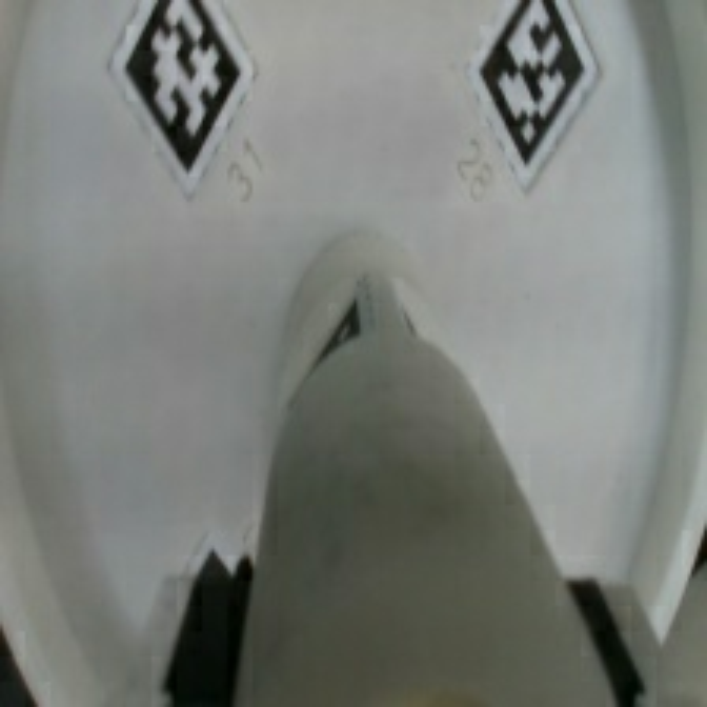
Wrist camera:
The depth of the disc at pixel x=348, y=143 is 13.0 cm.
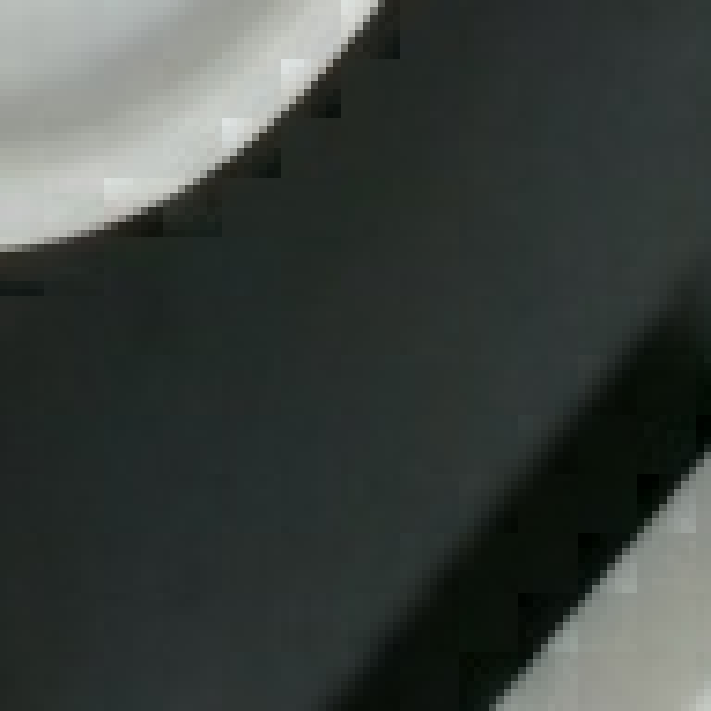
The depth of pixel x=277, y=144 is 19.7 cm.
